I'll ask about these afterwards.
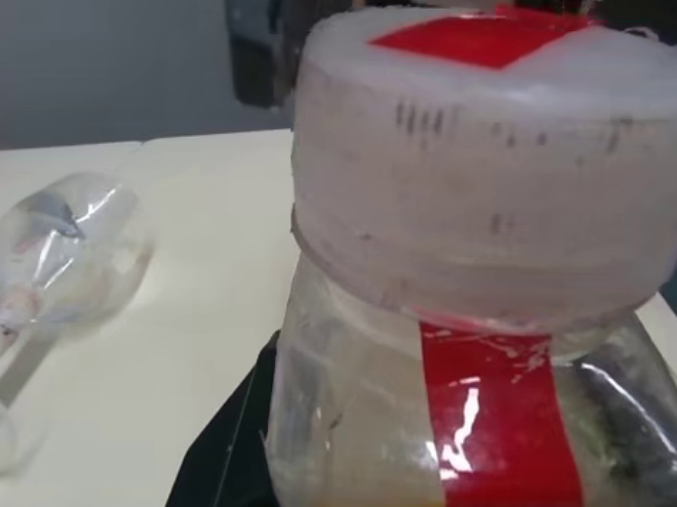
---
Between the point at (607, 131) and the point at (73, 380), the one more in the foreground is the point at (607, 131).
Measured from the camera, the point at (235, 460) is 6.3 cm away.
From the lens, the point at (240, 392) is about 7.1 cm away.
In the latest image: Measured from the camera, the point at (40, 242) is 30.0 cm away.
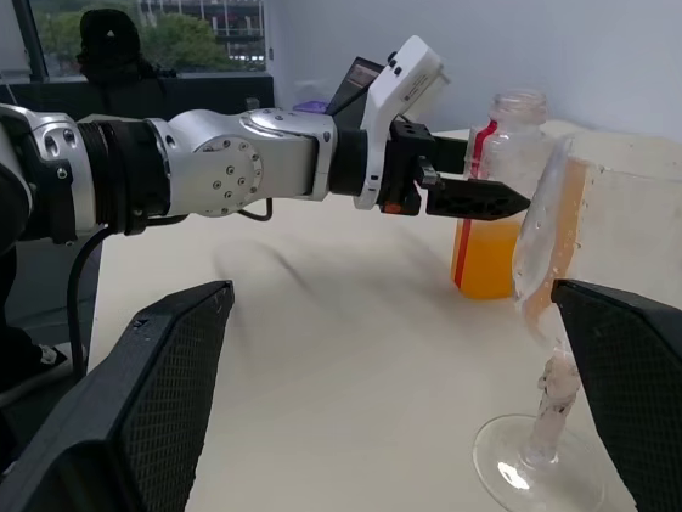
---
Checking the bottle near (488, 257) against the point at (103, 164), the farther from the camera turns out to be the bottle near (488, 257).
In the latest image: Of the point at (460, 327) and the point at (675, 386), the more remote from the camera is the point at (460, 327).
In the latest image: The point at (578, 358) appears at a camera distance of 9.4 cm.
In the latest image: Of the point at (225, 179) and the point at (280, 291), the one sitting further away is the point at (280, 291).
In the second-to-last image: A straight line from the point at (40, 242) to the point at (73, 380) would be 7.4 cm long.
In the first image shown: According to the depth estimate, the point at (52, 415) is 26.7 cm from the camera.
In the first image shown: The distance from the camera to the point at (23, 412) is 27.0 cm.
